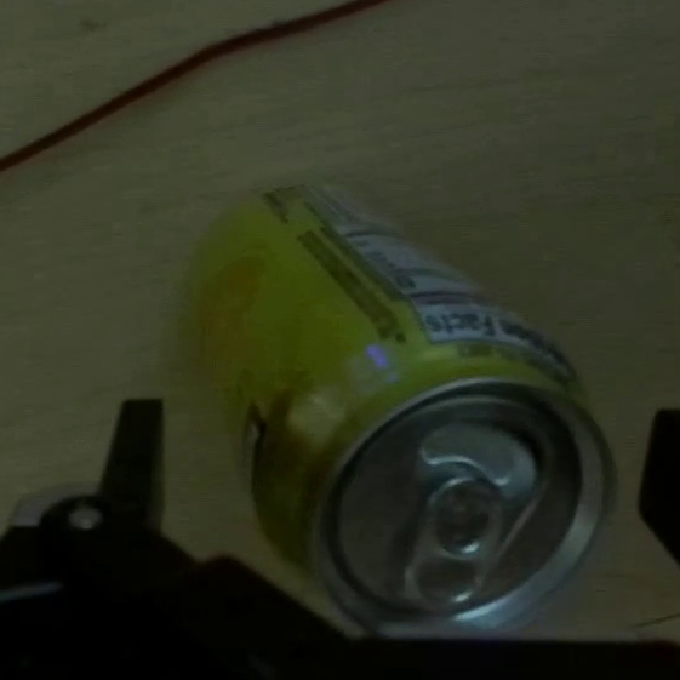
Please work out how wide the can @ [308, 342] is. No need to be exact. Reply in plain English. Edge to edge, the can @ [308, 342] spans 6 centimeters.
From the camera, how far is the can @ [308, 342]? No need to be exact. Reply in plain English. The depth of the can @ [308, 342] is 16 centimeters.
